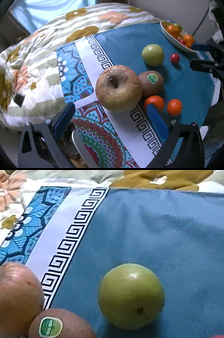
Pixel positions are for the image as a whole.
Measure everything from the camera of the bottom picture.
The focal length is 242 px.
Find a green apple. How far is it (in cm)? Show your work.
Location: (130, 296)
Edge pixels: (117, 266), (143, 327)
Size in the image = sqrt((143 - 117)**2 + (327 - 266)**2) = 66 px
Physical size ~ 5.3 cm
Depth = focal length * physical size / size in the image = 242 * 5.3 / 66 = 19.4 cm
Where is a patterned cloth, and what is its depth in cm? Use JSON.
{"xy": [185, 247], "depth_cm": 25.2}
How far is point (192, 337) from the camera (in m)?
0.20
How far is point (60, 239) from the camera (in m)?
0.29
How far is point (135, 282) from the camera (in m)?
0.18
